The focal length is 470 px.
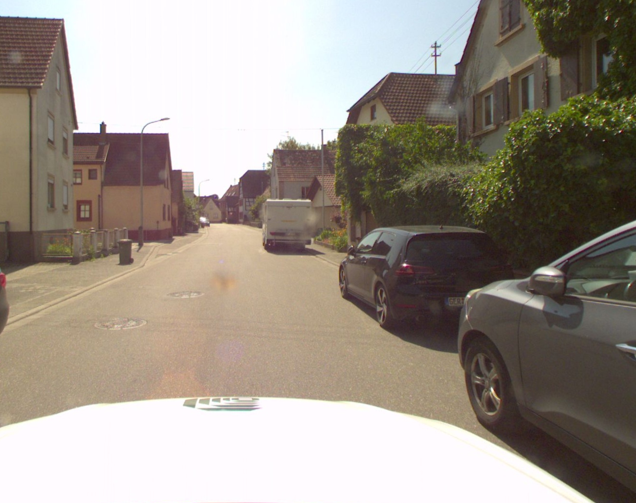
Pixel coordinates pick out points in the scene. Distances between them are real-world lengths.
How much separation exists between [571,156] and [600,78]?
3981 mm

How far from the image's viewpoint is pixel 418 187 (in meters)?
11.7

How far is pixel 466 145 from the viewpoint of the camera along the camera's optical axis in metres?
16.2

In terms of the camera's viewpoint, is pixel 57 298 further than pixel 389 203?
No

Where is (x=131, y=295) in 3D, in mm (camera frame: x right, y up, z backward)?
(-4028, -963, -9473)

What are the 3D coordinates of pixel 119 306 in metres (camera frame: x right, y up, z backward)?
(-3.77, -1.04, -8.30)

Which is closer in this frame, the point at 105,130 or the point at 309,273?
the point at 309,273

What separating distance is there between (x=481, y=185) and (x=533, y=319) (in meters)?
5.95

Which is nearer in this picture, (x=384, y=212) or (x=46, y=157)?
(x=384, y=212)

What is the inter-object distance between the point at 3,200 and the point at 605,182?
17420mm

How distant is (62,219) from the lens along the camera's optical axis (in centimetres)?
2006

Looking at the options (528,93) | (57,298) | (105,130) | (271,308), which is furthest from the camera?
(105,130)

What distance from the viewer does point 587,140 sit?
22.5 feet

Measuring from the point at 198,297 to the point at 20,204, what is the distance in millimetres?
11024

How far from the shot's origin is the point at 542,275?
311 cm

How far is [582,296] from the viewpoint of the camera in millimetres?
2974

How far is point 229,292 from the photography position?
9969 millimetres

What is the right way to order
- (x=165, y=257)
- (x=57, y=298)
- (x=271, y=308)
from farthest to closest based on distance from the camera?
(x=165, y=257)
(x=57, y=298)
(x=271, y=308)

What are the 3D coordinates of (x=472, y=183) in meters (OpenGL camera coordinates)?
(2.79, 1.31, -9.69)

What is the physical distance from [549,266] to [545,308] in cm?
25

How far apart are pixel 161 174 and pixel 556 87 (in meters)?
29.7

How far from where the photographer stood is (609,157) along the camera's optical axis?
679cm

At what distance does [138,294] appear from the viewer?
9741mm
